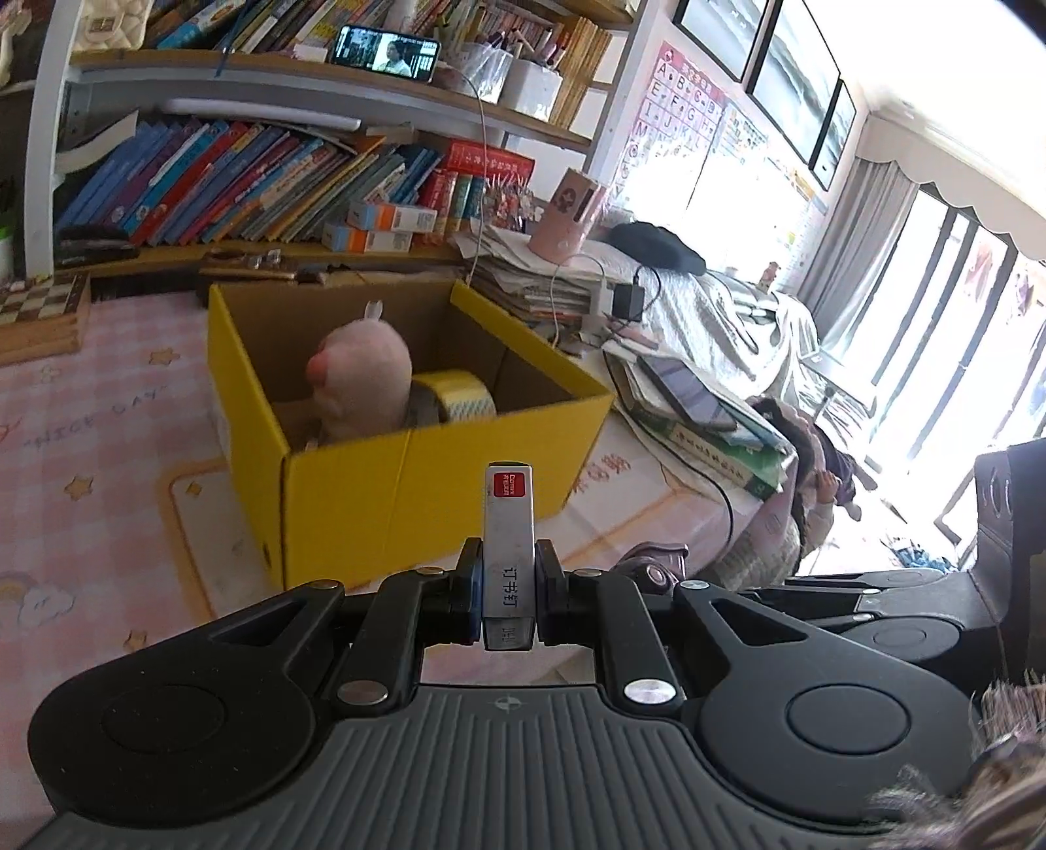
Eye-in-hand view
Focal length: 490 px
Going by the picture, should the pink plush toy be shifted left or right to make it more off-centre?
Left
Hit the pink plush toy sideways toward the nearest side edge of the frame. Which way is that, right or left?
Left
